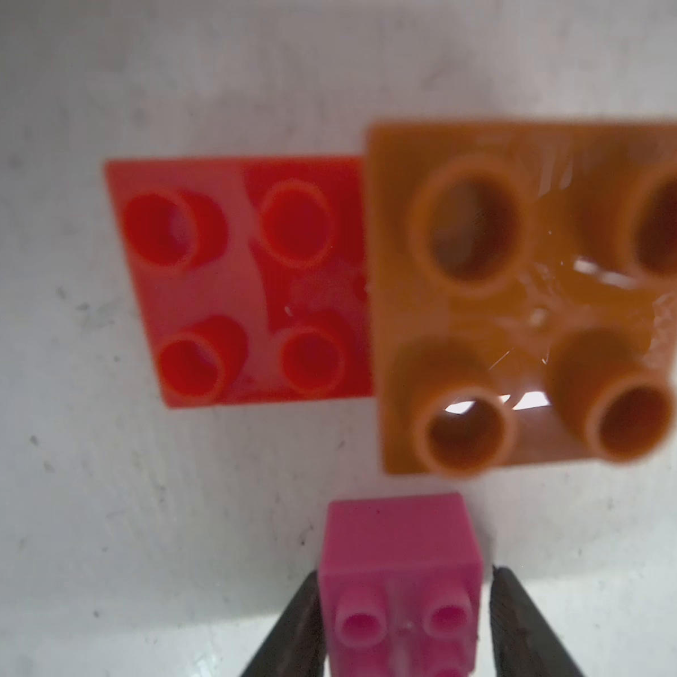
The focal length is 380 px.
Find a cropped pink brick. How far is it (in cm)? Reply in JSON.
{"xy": [400, 560], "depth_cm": 8.0}
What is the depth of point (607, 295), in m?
0.061
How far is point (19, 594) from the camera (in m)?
0.092
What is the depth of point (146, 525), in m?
0.088
